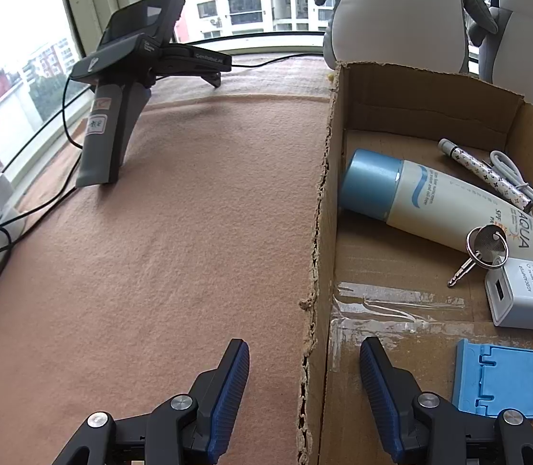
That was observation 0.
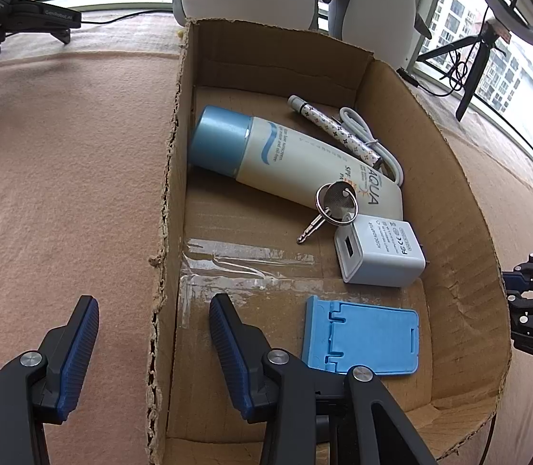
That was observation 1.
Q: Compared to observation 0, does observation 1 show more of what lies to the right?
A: yes
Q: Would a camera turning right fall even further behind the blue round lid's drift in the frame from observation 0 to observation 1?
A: yes
